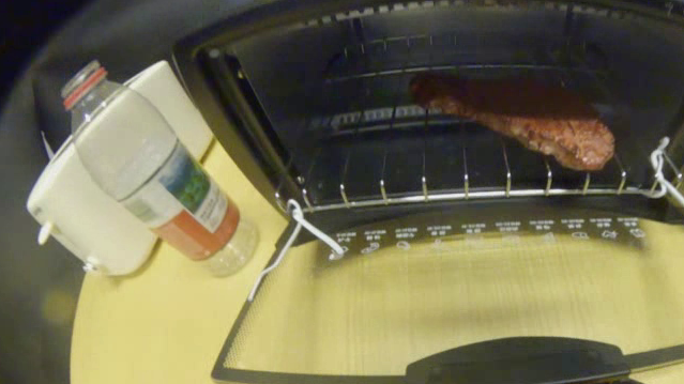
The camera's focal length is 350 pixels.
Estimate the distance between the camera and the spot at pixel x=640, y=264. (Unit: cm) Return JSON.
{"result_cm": 15.5}
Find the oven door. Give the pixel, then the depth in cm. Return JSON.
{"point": [487, 302], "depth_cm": 17.7}
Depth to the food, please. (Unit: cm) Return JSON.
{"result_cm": 17.0}
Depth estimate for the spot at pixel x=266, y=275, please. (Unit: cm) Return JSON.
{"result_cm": 25.7}
